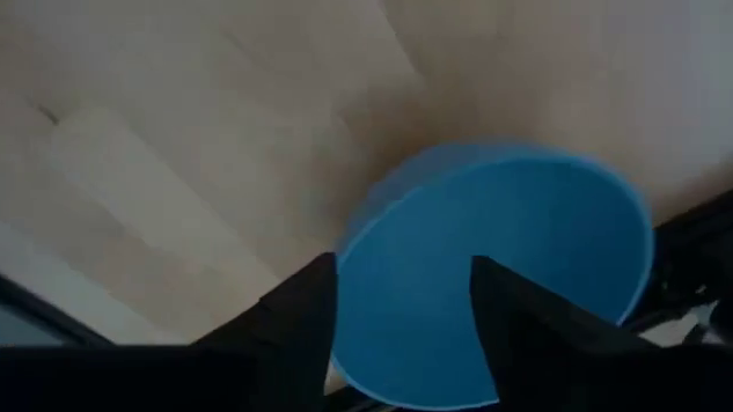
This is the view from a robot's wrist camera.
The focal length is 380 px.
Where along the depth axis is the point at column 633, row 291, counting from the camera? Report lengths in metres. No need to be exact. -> About 0.17 m.
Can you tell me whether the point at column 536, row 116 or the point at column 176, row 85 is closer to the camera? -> The point at column 176, row 85, by the look of it.
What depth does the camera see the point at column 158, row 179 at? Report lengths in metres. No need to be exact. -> 0.20 m, roughly.
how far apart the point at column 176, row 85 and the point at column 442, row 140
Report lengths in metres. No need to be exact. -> Looks like 0.13 m.
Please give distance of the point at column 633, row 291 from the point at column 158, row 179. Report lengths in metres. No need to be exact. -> Roughly 0.24 m in a straight line.
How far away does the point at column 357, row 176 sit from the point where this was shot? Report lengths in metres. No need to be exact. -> Depth: 0.21 m.
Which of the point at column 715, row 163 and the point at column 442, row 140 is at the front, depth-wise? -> Looks like the point at column 442, row 140.
